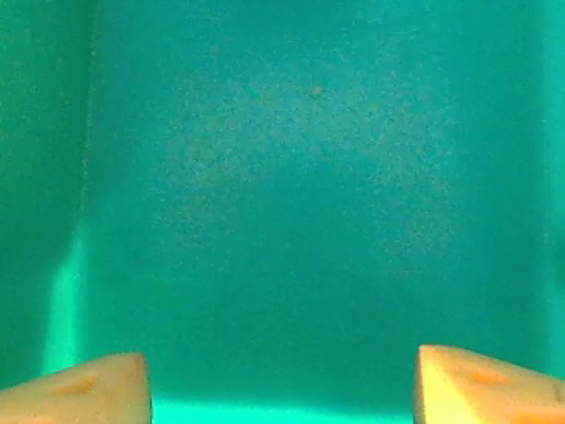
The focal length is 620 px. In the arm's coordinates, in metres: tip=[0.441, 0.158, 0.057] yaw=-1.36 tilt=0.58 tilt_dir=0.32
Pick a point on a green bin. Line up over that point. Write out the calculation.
Green bin: pixel (306, 160)
Going straight down, the gripper lands at: (295, 336)
Error right in the picture ~ 0.004 m
Error up in the picture ~ 0.038 m
Picture right, in the arm's axes = (cos(yaw), sin(yaw)) = (cos(-1.36), sin(-1.36)) = (0.209, -0.978)
Picture up, in the arm's axes = (-sin(yaw), cos(yaw)) = (0.978, 0.209)
Move = error right * picture right + error up * picture up = 0.004 * (0.209, -0.978) + 0.038 * (0.978, 0.209) = (0.038, 0.004) m
Target = tip + move = (0.441, 0.158) + (0.038, 0.004) = (0.479, 0.162) m
Length of the move = sqrt(0.038**2 + 0.004**2) = 0.038 m
Already lined up (within 0.02 m)? 0.038 >= 0.02, so no
